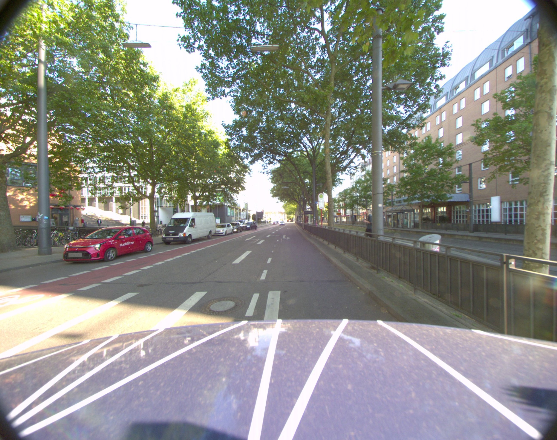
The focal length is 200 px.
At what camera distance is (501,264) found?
7219 mm

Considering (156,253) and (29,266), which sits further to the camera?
(156,253)

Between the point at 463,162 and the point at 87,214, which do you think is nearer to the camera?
the point at 463,162

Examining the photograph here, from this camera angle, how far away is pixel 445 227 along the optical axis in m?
21.0

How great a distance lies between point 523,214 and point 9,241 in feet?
155

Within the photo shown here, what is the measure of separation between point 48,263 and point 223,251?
7.17 metres

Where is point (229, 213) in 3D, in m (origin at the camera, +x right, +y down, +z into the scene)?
(-16.03, -2.81, 62.35)

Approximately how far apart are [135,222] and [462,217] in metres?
70.6

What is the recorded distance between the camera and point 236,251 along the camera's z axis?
11.0 meters

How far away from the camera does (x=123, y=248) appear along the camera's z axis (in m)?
9.11

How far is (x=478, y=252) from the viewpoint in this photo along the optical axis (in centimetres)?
973

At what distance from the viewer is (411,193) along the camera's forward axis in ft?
85.7

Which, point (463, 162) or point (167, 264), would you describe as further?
point (463, 162)

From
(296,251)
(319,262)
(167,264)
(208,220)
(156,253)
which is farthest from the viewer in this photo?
(208,220)

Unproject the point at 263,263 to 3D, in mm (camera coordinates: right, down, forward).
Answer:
(-625, 1619, 7770)

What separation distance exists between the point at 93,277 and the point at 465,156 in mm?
46339

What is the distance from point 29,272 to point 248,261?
8043mm

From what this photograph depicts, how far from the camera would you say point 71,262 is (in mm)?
7694

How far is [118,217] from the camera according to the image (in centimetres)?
5601

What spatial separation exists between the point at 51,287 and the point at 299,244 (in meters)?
10.8

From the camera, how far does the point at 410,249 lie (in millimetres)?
3485

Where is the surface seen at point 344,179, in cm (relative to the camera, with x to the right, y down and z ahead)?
(1457, -949, 4376)

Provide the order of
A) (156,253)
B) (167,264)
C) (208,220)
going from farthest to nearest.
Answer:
1. (208,220)
2. (156,253)
3. (167,264)
